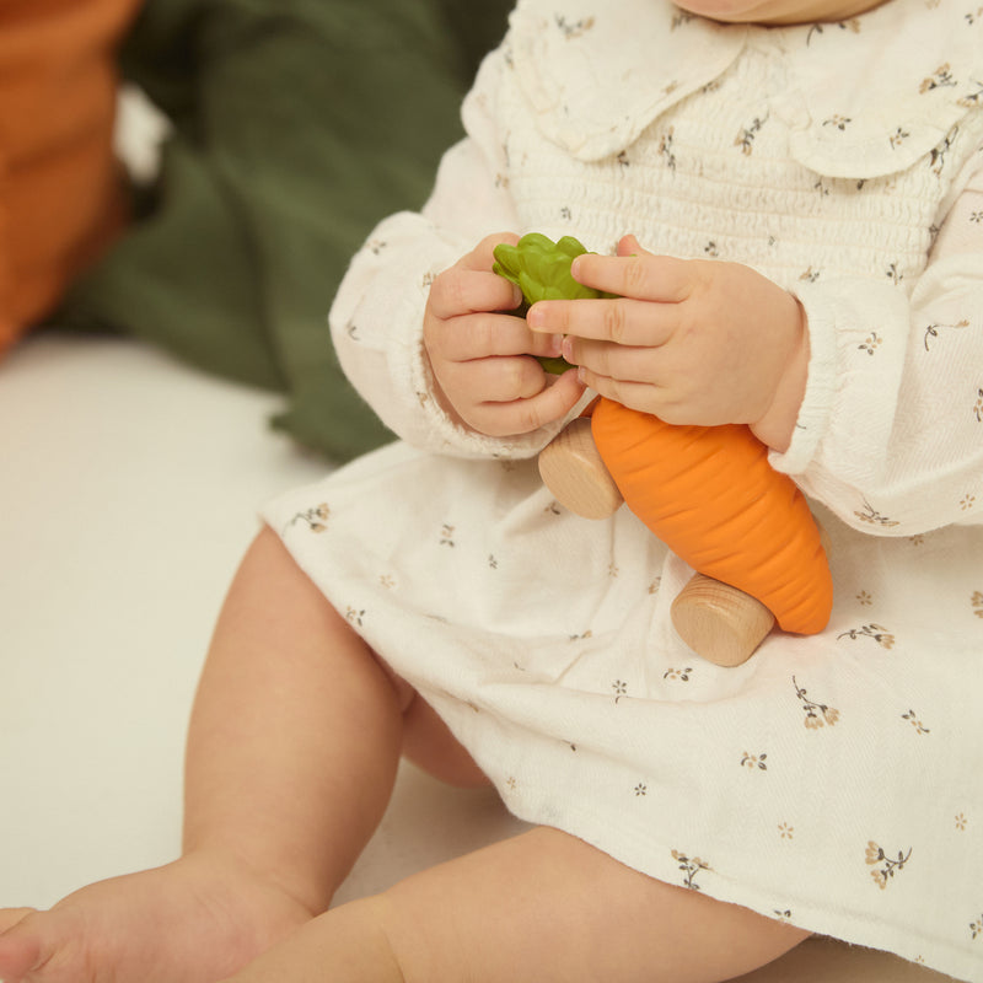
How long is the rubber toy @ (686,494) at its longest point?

0.133 m.

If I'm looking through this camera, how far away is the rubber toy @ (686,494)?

0.489 m.

